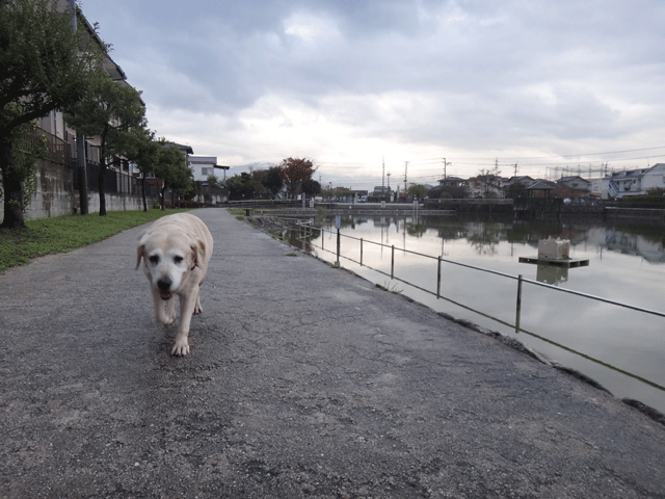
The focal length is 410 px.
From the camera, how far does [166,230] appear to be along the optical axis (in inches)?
148

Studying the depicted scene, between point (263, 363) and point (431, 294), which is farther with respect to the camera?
point (431, 294)

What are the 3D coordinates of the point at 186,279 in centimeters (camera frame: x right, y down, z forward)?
(-140, 28, 394)

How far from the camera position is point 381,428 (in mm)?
2873

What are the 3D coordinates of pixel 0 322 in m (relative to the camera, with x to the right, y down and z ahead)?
(-4.01, 0.88, 4.97)

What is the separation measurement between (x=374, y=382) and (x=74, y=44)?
44.7 feet

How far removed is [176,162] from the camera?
46.9 meters

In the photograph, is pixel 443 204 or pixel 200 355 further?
pixel 443 204

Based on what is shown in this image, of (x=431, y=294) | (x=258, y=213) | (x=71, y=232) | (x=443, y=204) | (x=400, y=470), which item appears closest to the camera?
(x=400, y=470)

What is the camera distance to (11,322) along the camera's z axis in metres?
4.99

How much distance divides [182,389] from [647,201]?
79084 mm

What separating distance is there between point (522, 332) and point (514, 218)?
64658 millimetres

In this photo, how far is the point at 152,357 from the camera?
4.02 metres

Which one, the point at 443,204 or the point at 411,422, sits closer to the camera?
the point at 411,422

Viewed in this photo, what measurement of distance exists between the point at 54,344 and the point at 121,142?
80.7ft

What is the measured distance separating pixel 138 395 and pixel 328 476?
68.8 inches

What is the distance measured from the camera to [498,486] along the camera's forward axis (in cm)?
230

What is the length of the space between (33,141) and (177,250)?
1814 cm

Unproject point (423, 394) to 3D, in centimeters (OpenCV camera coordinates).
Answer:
(76, 120, 342)

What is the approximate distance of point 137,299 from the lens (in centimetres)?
632

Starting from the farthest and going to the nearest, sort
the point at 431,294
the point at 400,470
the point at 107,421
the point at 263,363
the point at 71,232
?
the point at 71,232
the point at 431,294
the point at 263,363
the point at 107,421
the point at 400,470

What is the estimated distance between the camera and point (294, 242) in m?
22.0

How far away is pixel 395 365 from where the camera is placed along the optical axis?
406 centimetres
